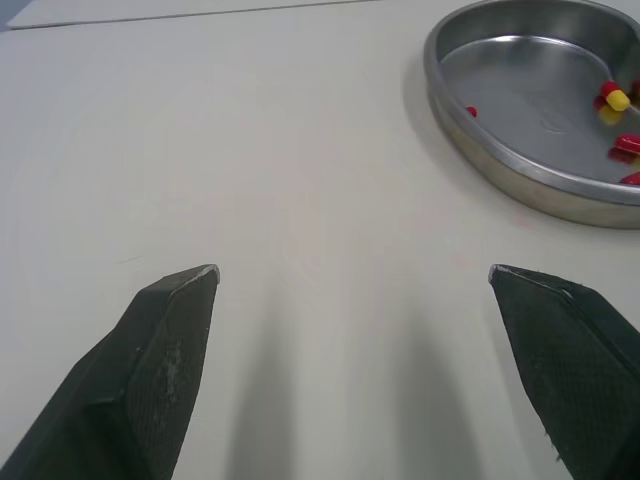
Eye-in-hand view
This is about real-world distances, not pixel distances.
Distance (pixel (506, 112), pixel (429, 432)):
167 millimeters.
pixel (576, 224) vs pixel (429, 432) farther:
Pixel (576, 224).
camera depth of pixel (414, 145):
194 millimeters.
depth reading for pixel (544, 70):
226 millimeters.
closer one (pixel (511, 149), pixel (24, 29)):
Pixel (511, 149).
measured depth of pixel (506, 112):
205 millimeters.
